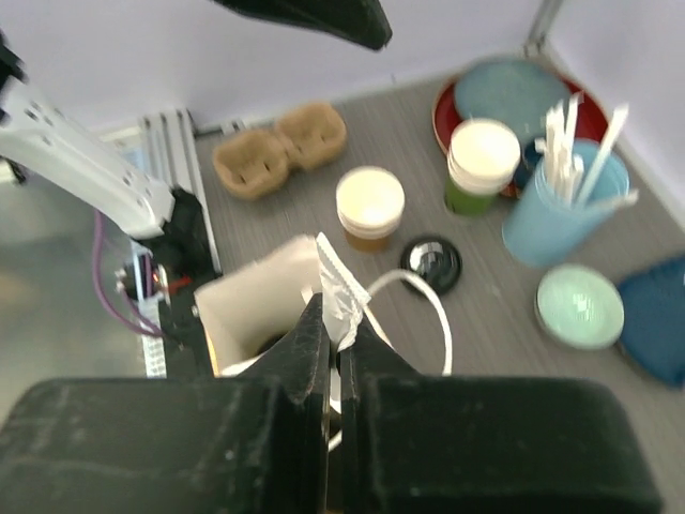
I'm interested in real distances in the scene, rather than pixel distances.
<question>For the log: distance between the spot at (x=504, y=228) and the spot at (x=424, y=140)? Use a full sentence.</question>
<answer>The spot at (x=424, y=140) lies at a distance from the spot at (x=504, y=228) of about 213mm.</answer>
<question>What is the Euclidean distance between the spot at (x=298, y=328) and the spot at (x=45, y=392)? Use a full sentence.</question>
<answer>Measured in 3D, the distance from the spot at (x=298, y=328) to the spot at (x=45, y=392) is 76mm.</answer>
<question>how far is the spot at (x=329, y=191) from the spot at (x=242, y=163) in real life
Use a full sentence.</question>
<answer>The distance of the spot at (x=242, y=163) from the spot at (x=329, y=191) is about 148mm.</answer>
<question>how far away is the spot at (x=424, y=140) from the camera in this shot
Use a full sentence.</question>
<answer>The range from the camera to the spot at (x=424, y=140) is 736mm.</answer>
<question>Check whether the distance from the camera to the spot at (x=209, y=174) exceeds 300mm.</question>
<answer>Yes.</answer>
